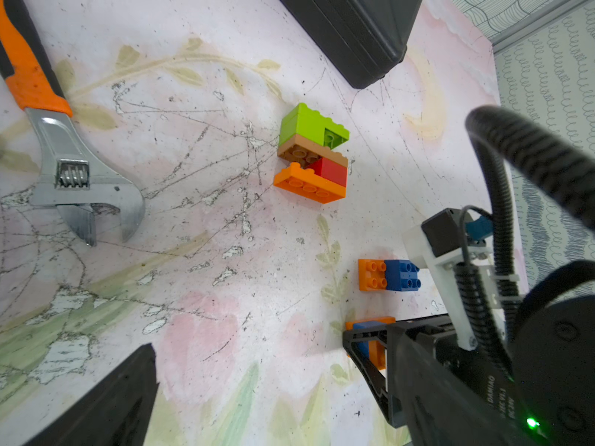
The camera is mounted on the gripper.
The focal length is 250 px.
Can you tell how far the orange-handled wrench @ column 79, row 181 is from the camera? 14 centimeters
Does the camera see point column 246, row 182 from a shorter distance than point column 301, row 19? yes
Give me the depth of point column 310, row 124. 23 centimeters
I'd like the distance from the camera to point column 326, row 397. 24 centimeters
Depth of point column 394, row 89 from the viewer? 38 centimeters
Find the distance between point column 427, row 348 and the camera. 17 centimeters
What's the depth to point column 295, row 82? 27 centimeters
